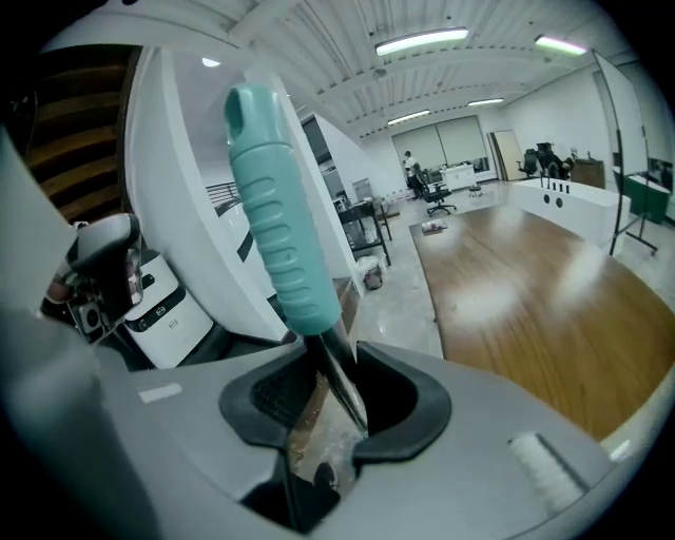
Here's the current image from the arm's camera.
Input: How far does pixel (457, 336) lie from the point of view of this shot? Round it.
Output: 9in
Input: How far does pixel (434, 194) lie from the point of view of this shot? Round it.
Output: 112in
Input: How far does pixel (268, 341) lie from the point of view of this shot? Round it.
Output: 38in
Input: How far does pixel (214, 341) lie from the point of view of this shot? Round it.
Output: 40in
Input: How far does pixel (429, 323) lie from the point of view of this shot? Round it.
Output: 43in
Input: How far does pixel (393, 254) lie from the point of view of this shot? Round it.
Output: 88in
